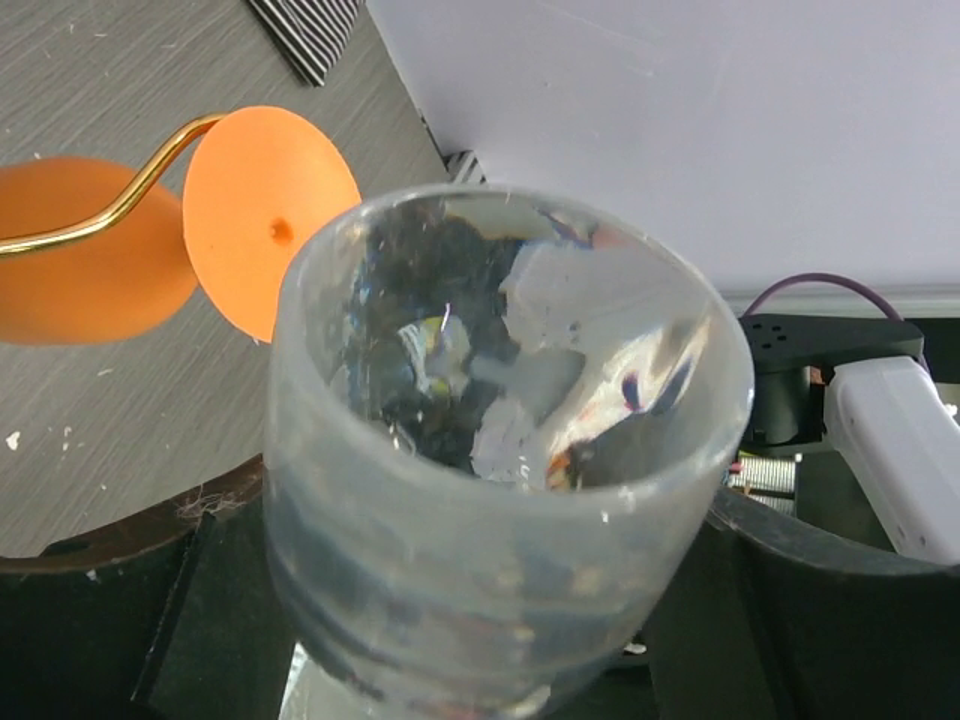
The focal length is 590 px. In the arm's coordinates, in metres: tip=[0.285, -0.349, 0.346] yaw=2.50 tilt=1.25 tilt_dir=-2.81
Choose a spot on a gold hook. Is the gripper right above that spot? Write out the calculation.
Gold hook: at (54, 239)
Where the gripper would land: left of the picture
Error right in the picture ~ -0.061 m (measured in the arm's xy plane; from this camera angle, the point appears right of the landing spot)
Error up in the picture ~ 0.045 m
Picture right, in the arm's axes = (cos(yaw), sin(yaw)) = (cos(2.50), sin(2.50)) = (-0.801, 0.598)
Picture up, in the arm's axes = (-sin(yaw), cos(yaw)) = (-0.598, -0.801)
Move = error right * picture right + error up * picture up = -0.061 * (-0.801, 0.598) + 0.045 * (-0.598, -0.801) = (0.022, -0.073) m
New position = tip + move = (0.285, -0.349) + (0.022, -0.073) = (0.307, -0.422) m
Distance to move = sqrt(0.022**2 + (-0.073)**2) = 0.076 m
Lined up (within 0.02 m)? 0.076 >= 0.02, so no
